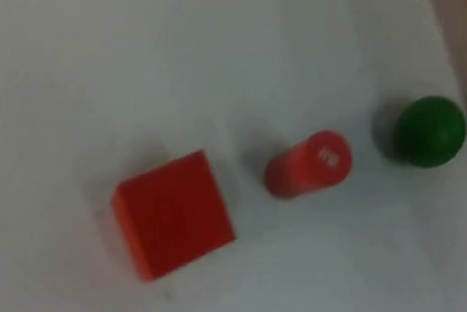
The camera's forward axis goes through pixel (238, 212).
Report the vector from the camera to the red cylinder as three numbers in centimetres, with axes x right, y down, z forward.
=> (3.6, -2.5, 28.5)
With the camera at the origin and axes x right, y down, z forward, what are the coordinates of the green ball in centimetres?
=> (11.8, -5.0, 35.0)
